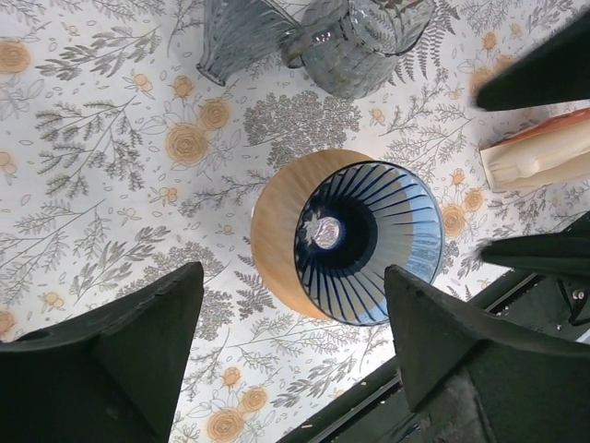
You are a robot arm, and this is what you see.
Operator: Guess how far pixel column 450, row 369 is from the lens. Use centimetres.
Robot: 8.5 centimetres
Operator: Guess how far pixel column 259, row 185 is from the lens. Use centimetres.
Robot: 37.8 centimetres
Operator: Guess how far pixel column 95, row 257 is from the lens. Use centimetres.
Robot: 34.0 centimetres
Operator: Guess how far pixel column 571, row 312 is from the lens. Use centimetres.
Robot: 51.5 centimetres
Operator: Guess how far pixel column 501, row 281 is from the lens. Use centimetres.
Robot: 48.7 centimetres
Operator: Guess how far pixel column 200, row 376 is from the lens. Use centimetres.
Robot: 37.9 centimetres
